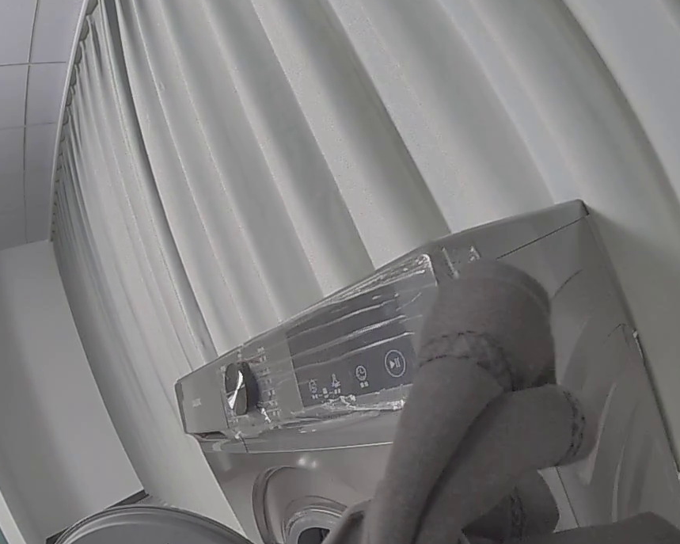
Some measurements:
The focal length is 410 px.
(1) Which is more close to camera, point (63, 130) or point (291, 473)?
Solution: point (291, 473)
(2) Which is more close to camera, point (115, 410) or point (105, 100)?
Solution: point (105, 100)
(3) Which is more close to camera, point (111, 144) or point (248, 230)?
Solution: point (248, 230)
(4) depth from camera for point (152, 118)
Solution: ~4.8 ft
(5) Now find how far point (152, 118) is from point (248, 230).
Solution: ~2.4 ft
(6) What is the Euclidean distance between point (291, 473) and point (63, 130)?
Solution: ~11.0 ft
